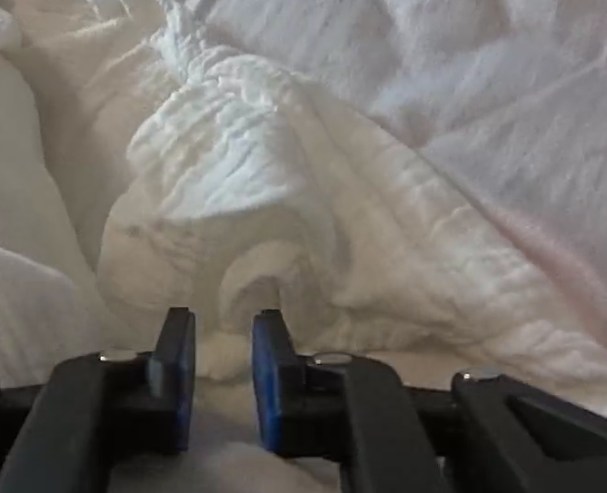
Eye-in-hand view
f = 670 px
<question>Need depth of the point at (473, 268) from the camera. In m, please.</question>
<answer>0.171 metres, roughly.</answer>
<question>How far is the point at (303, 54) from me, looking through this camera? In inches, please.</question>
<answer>About 9.6 inches from the camera.</answer>
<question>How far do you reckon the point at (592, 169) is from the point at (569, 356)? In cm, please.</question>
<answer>Best guess: 6.4 centimetres.</answer>
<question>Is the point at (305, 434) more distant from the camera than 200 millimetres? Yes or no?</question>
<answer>no</answer>
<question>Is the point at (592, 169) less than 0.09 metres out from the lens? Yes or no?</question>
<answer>no</answer>
